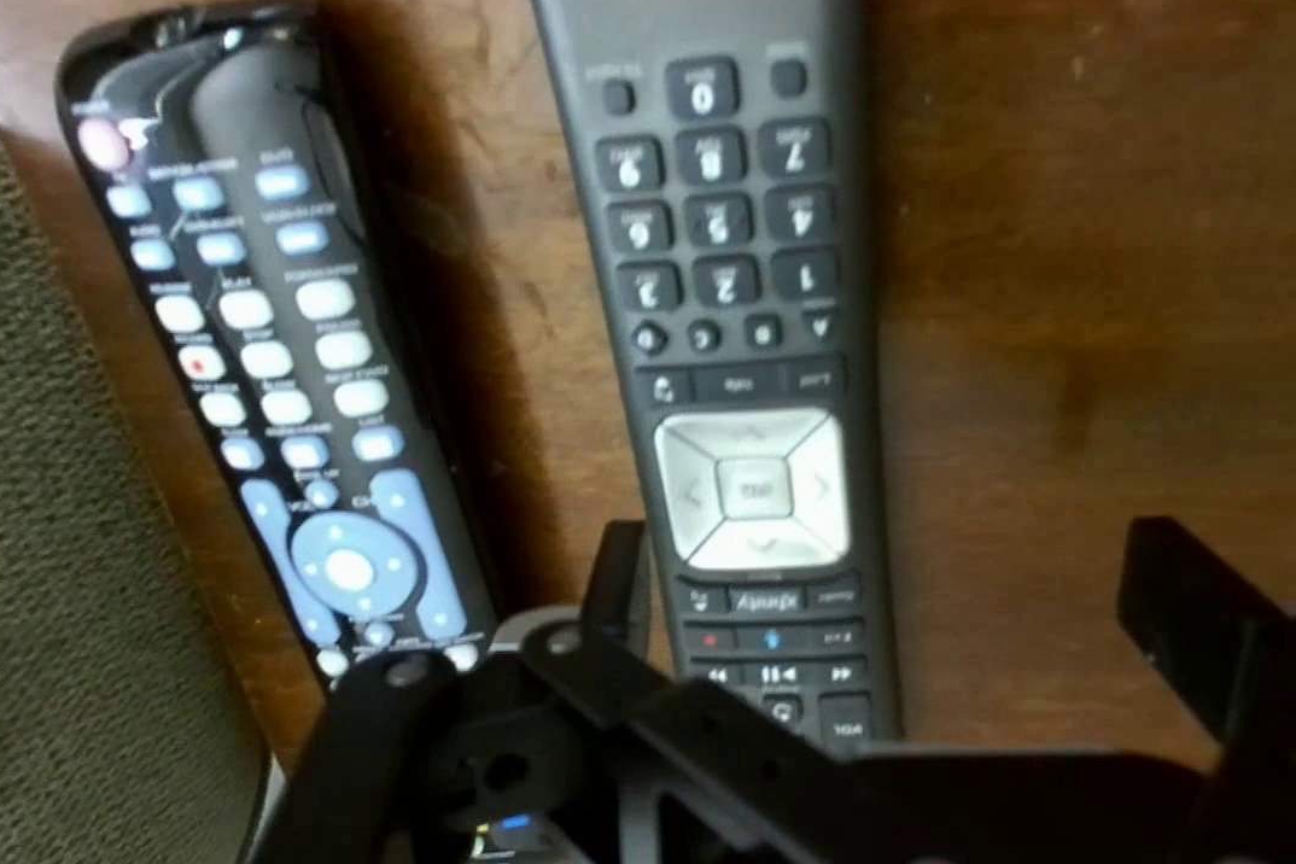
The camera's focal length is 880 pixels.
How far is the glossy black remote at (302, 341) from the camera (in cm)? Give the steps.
Actual span ≈ 4.4 cm
Opposite edges: (180, 378), (401, 312)
Span in pixels = √((401 - 180)² + (378 - 312)²) = 231 px
Depth = focal length × actual span / span in pixels = 880 × 4.4 / 231 = 16.8 cm
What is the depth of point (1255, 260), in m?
0.16
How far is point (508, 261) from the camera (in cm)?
17.5
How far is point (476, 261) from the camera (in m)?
0.17
